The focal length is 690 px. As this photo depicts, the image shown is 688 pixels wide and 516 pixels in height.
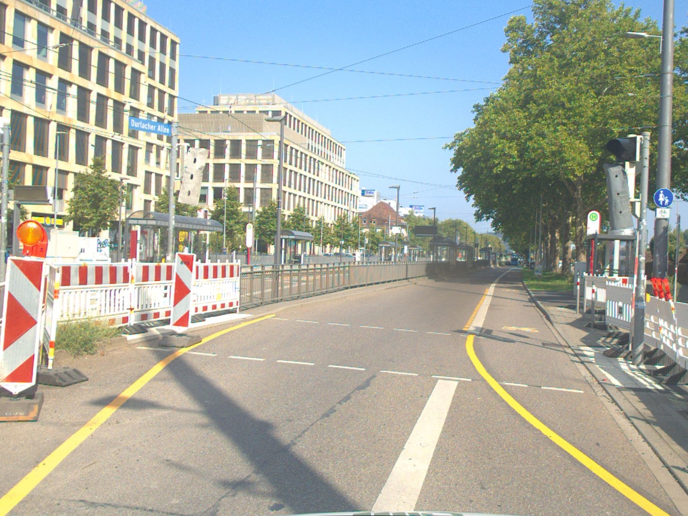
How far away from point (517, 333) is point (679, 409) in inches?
330

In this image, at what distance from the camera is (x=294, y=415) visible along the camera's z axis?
693 centimetres

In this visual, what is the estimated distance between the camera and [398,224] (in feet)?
115

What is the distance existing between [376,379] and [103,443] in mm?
3947

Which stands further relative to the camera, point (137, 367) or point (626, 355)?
point (626, 355)

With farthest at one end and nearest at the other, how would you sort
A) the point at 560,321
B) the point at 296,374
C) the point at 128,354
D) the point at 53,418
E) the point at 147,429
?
the point at 560,321, the point at 128,354, the point at 296,374, the point at 147,429, the point at 53,418

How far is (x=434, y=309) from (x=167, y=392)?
1501cm

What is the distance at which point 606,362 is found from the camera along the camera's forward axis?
11.7m

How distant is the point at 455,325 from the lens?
17.2 m

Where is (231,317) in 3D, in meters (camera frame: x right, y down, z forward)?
(-2.50, 1.25, 15.51)

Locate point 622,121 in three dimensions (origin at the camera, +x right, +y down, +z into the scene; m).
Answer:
(14.72, -6.89, 36.12)

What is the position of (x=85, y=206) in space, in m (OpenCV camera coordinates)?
(-19.91, -3.77, 54.41)

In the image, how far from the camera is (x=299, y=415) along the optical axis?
692 centimetres

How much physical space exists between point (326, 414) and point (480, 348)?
6.47 meters

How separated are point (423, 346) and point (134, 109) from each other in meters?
64.8

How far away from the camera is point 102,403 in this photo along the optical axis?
678cm

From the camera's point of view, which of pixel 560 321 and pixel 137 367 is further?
pixel 560 321

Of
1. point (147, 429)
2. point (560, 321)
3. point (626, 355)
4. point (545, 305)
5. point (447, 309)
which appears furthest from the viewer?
point (545, 305)

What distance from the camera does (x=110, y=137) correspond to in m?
67.4

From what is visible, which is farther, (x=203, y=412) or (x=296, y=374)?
(x=296, y=374)

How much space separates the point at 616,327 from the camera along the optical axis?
1623 cm

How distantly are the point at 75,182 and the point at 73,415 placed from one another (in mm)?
60977

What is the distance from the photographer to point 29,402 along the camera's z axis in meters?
6.23
